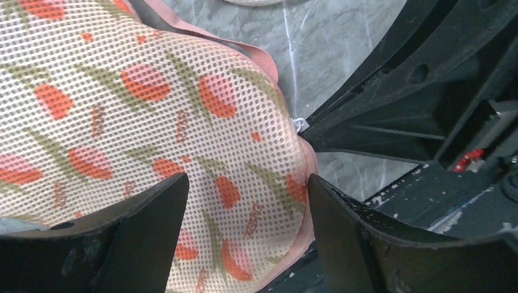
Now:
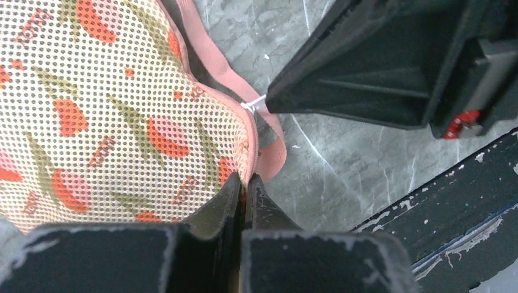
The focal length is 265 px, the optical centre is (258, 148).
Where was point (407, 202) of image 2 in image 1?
[379, 198]
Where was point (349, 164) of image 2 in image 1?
[326, 163]
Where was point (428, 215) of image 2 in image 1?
[398, 209]
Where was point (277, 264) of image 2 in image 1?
on the gripper
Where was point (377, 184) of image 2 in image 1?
[352, 181]
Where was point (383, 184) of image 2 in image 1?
[357, 181]
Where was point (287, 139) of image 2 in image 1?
hidden
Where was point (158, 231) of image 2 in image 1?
on the gripper
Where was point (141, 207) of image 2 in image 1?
hidden
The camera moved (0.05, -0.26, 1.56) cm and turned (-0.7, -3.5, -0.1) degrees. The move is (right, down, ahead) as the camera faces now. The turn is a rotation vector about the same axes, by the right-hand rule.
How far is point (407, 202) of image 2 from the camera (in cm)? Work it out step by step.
Match in image 1: (379, 198)
Lens distortion: small
With the camera's turn undone = (379, 198) rotated by (0.7, 3.5, 0.1) degrees = (399, 196)
Disparity in x = 399 - 407 = -8 px, too small to triangulate
Estimated depth ≈ 23.2 cm
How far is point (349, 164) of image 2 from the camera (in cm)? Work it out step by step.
Match in image 1: (326, 163)
Lens distortion: small
With the camera's turn undone = (326, 163) rotated by (0.7, 3.5, 0.1) degrees = (343, 160)
Disparity in x = 343 - 349 = -6 px, too small to triangulate
Estimated depth ≈ 22.2 cm
